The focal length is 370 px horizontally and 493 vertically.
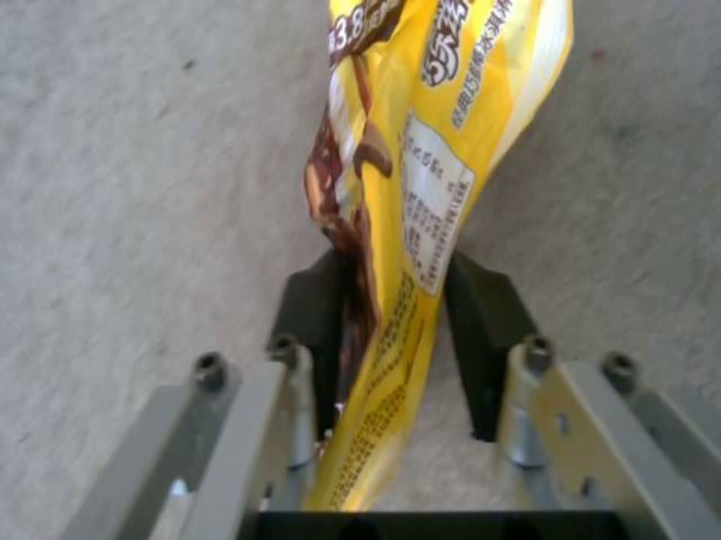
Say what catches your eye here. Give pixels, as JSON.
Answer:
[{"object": "yellow snack wrapper", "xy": [409, 226]}]

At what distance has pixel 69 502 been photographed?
145 millimetres
